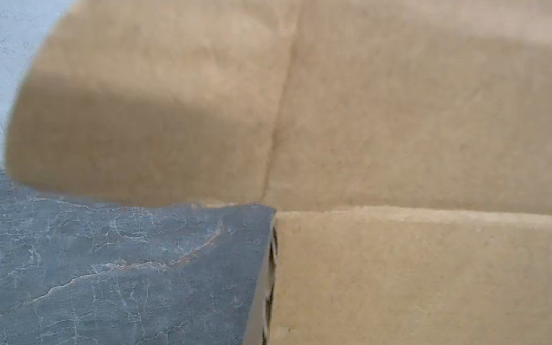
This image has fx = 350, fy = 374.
> please estimate depth for pixel <378, 105>
A rough figure will do. Tell me briefly.
The depth at pixel <378, 105> is 7 cm.
> For the log: distance between pixel <469, 319> and pixel <84, 311>? A rough figure will do. Use a full sentence.
The vector from pixel <469, 319> to pixel <84, 311> has a length of 26 cm.
> Of pixel <356, 316> and pixel <84, 311>, is the latter farther from the camera?
Yes.
> Which is nearest the camera out of pixel <523, 253> and pixel <346, 114>? Use a full sentence.
For pixel <523, 253> versus pixel <346, 114>, closer to the camera is pixel <346, 114>.
> Give me the depth of pixel <294, 179>. A rough figure will do. Tell me briefly.
Pixel <294, 179> lies at roughly 7 cm from the camera.
> What's the distance from my viewpoint to pixel <469, 319>? A rough figure will do. Use a full sentence.
From where the picture was taken, pixel <469, 319> is about 11 cm away.
> how far away is pixel <523, 253> from pixel <378, 105>
A rough figure will do. Tell me briefly.
The distance from pixel <378, 105> to pixel <523, 253> is 6 cm.
